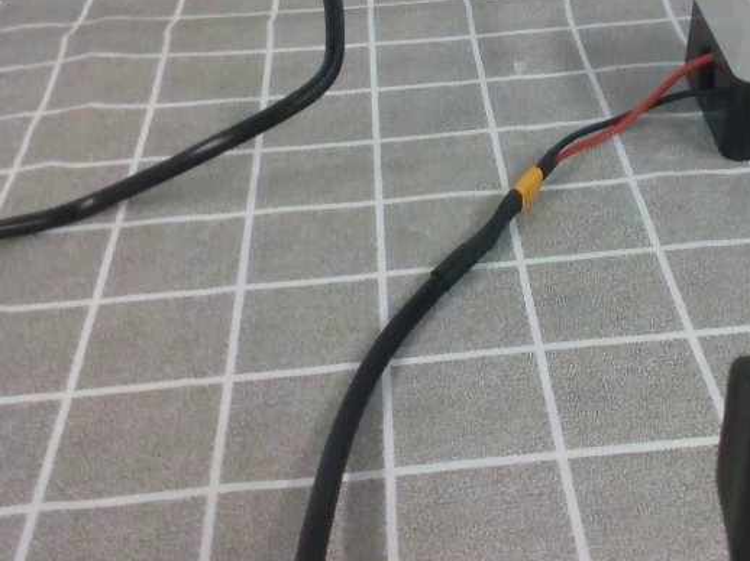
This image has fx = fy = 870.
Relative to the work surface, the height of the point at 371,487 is 0.00 m.
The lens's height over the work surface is 0.21 m.
